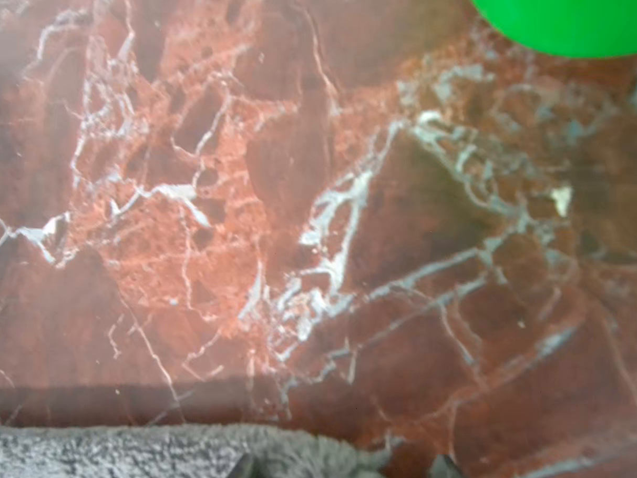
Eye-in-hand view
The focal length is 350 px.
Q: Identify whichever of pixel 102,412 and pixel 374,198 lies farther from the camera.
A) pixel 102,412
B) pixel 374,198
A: A
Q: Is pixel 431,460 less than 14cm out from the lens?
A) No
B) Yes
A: B
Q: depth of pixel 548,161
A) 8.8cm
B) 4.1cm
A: A
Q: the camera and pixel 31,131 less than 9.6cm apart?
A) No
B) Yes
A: A
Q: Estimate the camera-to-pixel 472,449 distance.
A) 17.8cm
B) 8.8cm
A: B
